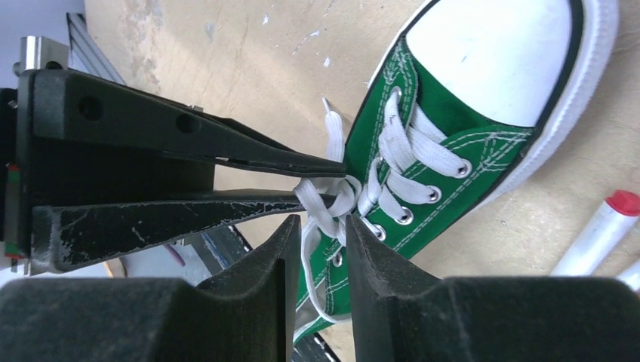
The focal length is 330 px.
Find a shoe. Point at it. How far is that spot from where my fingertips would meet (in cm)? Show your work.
Where the fingertips would meet: at (322, 220), depth ≈ 15.0 cm
Shoe: at (485, 79), depth ≈ 12.7 cm
Forward = object depth − fingertip depth = 12.7 − 15.0 = -2.3 cm
Right of the fingertips ≈ 6.4 cm
Down from the fingertips ≈ -5.7 cm
Total distance = √(forward² + right² + down²) = √((-2.3)² + 6.4² + (-5.7)²) = 8.9 cm
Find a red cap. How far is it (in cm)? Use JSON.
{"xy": [623, 201], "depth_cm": 13.6}
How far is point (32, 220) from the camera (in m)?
0.10
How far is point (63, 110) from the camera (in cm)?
9.8
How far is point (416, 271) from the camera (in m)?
0.08
